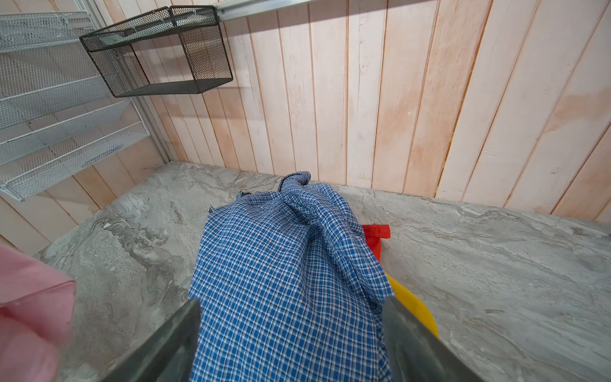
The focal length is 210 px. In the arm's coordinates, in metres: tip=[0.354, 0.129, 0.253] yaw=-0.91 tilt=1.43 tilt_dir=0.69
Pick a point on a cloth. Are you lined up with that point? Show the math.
Cloth: at (291, 289)
Spot straight below the gripper: below the picture
Gap right in the picture ≈ -0.009 m
Gap up in the picture ≈ 0.053 m
Picture right, in the arm's axes = (cos(yaw), sin(yaw)) = (cos(-0.91), sin(-0.91)) = (0.614, -0.790)
Picture up, in the arm's axes = (-sin(yaw), cos(yaw)) = (0.790, 0.614)
Move = gap right × picture right + gap up × picture up = -0.009 × (0.614, -0.790) + 0.053 × (0.790, 0.614) = (0.036, 0.040) m
Target = tip + move = (0.354, 0.129) + (0.036, 0.040) = (0.390, 0.169) m
Length of the move = √(0.036² + 0.040²) = 0.054 m
Lined up (within 0.02 m)? 0.054 ≥ 0.02, so no
